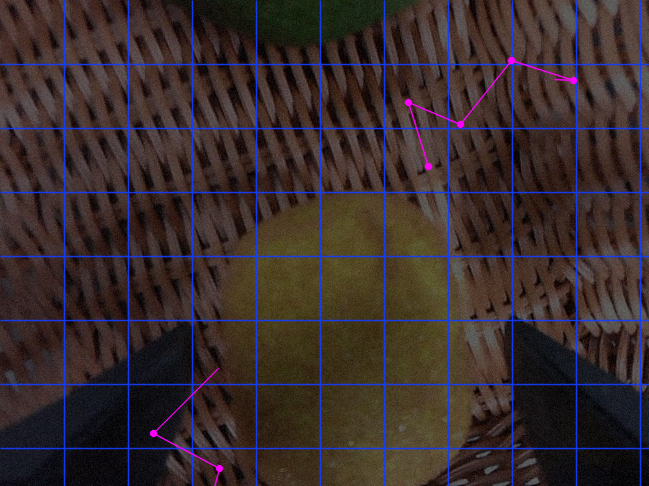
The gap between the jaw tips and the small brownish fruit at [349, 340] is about 2.4 cm.
